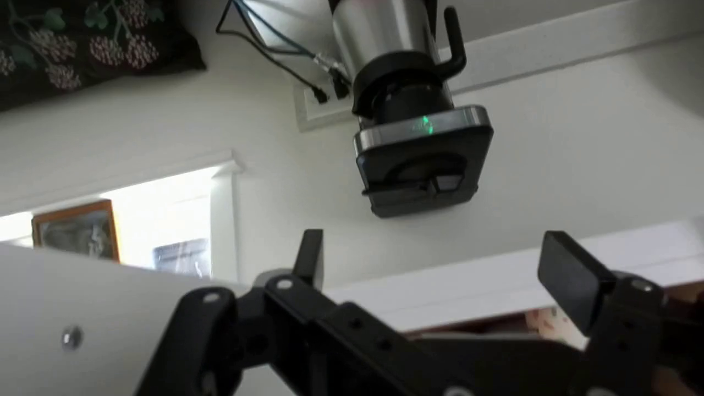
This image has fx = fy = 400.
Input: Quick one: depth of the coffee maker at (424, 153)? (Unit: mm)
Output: 499 millimetres from the camera.
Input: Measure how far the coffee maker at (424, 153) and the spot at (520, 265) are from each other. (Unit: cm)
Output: Estimated: 19.8 centimetres.
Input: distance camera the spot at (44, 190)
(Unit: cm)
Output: About 90.1 centimetres from the camera.
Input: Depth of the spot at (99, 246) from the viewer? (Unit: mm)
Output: Maybe 831 millimetres.
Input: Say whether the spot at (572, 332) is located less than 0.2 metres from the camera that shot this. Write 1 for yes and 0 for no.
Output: 0
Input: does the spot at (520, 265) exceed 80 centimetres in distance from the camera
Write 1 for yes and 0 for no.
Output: 0
